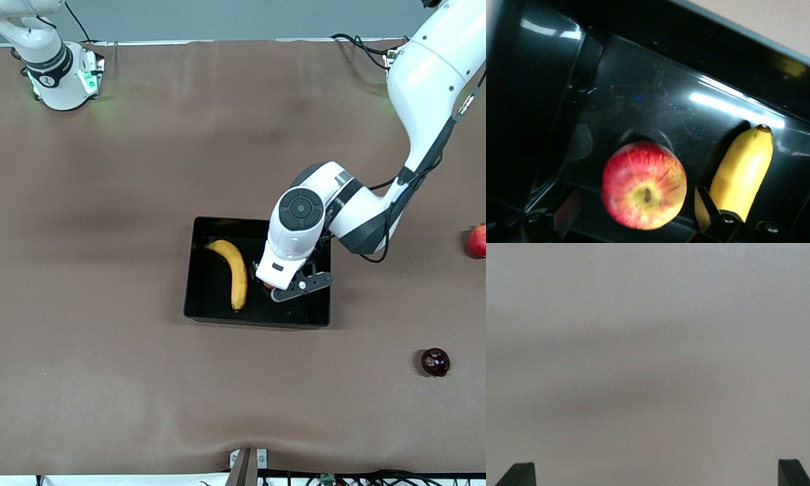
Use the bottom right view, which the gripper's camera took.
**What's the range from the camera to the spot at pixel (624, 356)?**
64.5 cm

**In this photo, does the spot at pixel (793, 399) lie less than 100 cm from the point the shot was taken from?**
Yes

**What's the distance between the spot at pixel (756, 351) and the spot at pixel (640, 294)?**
19.6 cm

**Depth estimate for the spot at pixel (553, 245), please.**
61.4 cm

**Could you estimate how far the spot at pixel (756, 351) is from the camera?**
61.8 cm

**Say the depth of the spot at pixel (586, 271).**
61.8 cm

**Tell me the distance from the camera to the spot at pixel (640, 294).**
61.7 cm

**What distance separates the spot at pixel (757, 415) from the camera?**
64.3 cm

